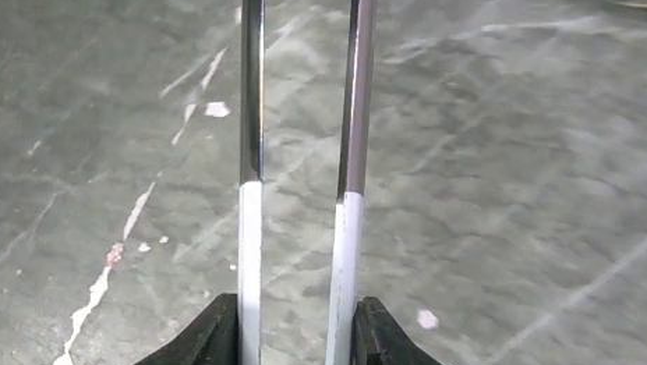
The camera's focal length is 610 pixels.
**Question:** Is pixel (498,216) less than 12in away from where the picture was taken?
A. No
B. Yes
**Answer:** B

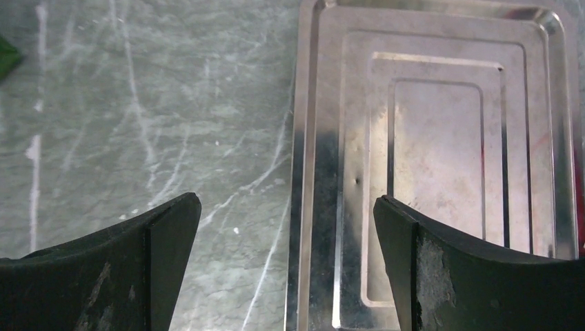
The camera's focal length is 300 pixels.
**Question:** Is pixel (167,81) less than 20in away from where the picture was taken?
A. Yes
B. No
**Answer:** A

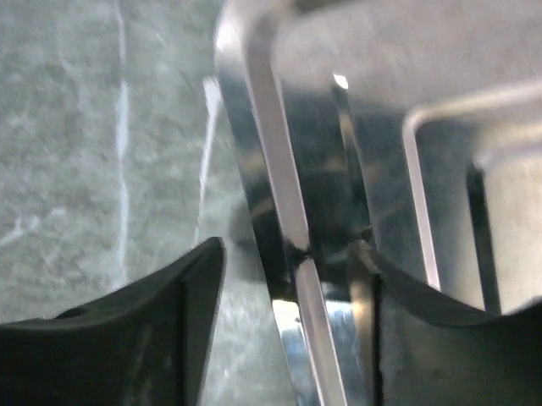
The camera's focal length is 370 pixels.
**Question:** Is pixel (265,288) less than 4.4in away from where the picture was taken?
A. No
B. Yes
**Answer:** A

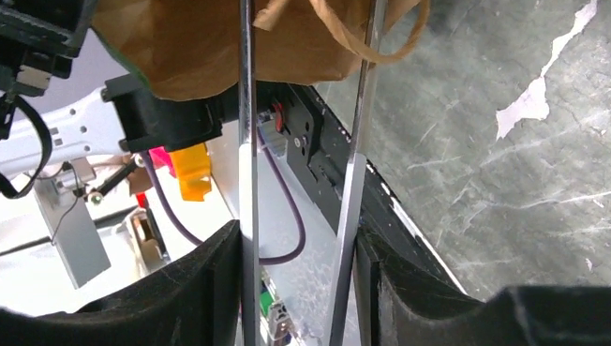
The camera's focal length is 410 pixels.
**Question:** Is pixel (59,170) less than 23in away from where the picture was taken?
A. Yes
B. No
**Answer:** B

